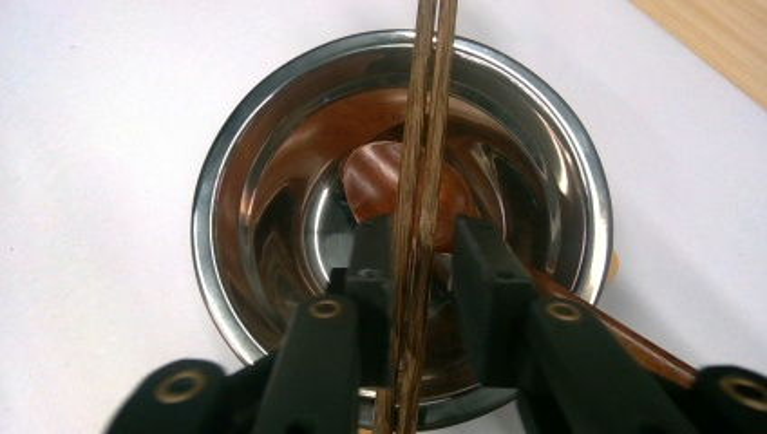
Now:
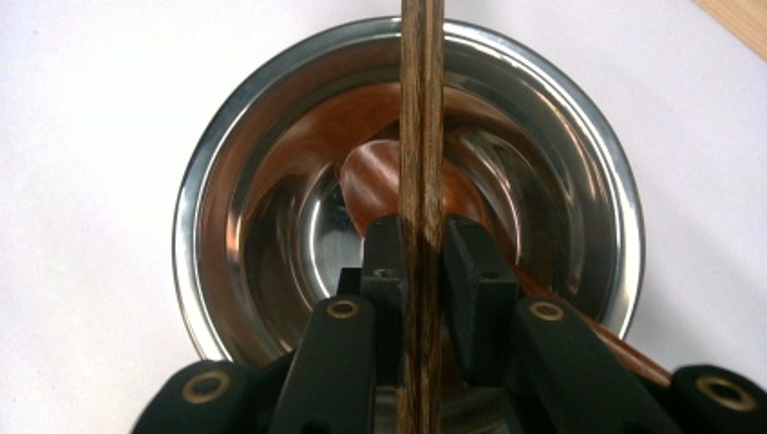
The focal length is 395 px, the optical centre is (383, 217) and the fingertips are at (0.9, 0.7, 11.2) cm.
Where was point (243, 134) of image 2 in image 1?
[255, 131]
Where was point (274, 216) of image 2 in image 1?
[280, 207]
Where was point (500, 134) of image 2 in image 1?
[493, 140]
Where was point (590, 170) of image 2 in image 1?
[570, 176]
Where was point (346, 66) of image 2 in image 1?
[352, 71]
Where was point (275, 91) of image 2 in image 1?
[287, 92]
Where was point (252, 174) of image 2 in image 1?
[262, 169]
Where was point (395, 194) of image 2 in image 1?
[393, 190]
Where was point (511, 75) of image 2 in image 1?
[508, 89]
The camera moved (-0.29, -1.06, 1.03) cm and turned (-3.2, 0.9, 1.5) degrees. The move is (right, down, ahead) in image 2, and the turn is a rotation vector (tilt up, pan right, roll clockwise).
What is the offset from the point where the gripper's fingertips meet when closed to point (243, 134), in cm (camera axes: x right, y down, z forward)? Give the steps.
In image 1: (255, 131)
Lens distortion: small
With the camera's turn undone = (255, 131) rotated by (3.2, -0.9, -1.5) degrees = (244, 111)
Parallax in y = 111 - 134 = -23 px
Pixels from centre = 111 - 217 = -106 px
Depth = (focal length · move down - pixels from centre · move ahead) / parallax = (395 · (-1.06) - (-106) · 1.03) / (-23) = (-418.7 - (-109.18)) / (-23) = -309.52 / (-23) = 13.5 cm
Right of the camera = (x - centre x) · depth / focal length = (243 - 383) · 13.5 / 395 = -4.8 cm
Down from the camera = (y - centre y) · depth / focal length = (134 - 217) · 13.5 / 395 = -2.8 cm
Offset = (right, down, depth) - fingertips = (-4.8, -2.8, 13.5) - (0.9, 0.7, 11.2) = (-5.7, -3.5, 2.3) cm
Between the fingers? no
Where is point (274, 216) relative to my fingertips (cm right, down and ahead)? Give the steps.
In image 1: (280, 207)
Lens distortion: small
With the camera's turn undone = (280, 207) rotated by (3.2, -0.9, -1.5) degrees = (273, 188)
Parallax in y = 188 - 216 = -28 px
Pixels from centre = 188 - 217 = -29 px
Depth = (focal length · move down - pixels from centre · move ahead) / parallax = (395 · (-1.06) - (-29) · 1.03) / (-28) = (-418.7 - (-29.87)) / (-28) = -388.83 / (-28) = 13.9 cm
Right of the camera = (x - centre x) · depth / focal length = (274 - 383) · 13.9 / 395 = -3.8 cm
Down from the camera = (y - centre y) · depth / focal length = (216 - 217) · 13.9 / 395 = 0.0 cm
Offset = (right, down, depth) - fingertips = (-3.8, 0.0, 13.9) - (0.9, 0.7, 11.2) = (-4.7, -0.7, 2.7) cm
Between the fingers? no
